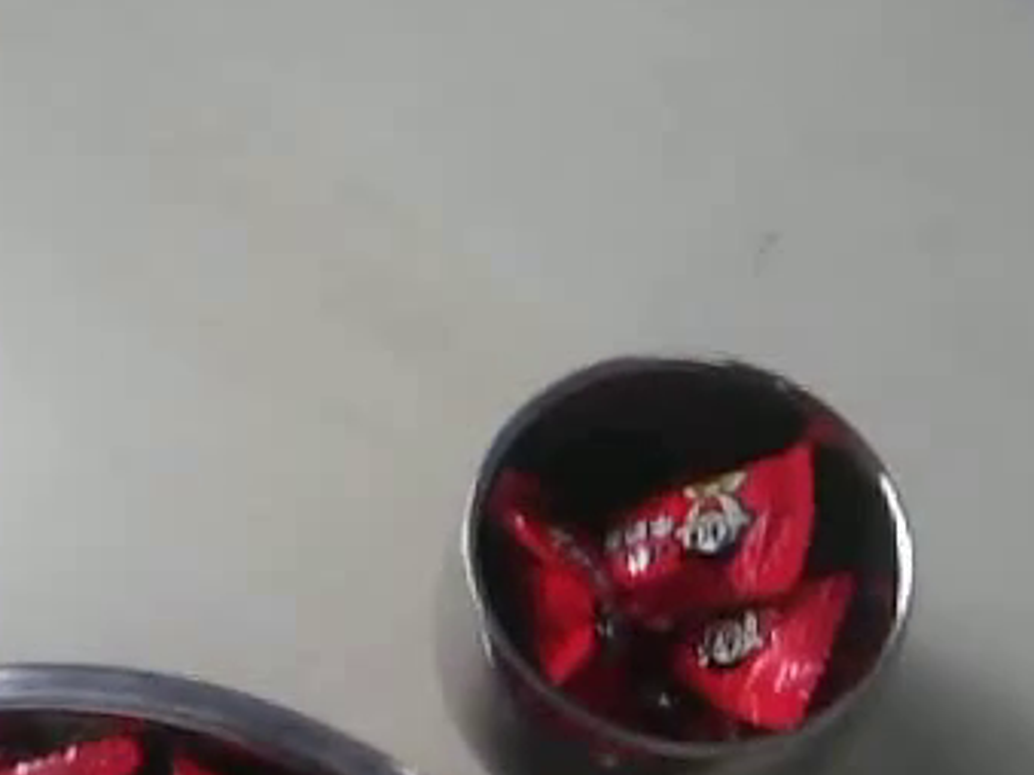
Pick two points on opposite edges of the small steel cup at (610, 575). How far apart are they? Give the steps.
Physical size ≈ 6.5 cm
Opposite edges: (460, 530), (889, 661)
Size in the image = √((889 - 460)² + (661 - 530)²) = 449 px
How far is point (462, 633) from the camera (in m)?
0.241
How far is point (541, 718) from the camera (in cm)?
22.2
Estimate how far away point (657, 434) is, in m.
0.248
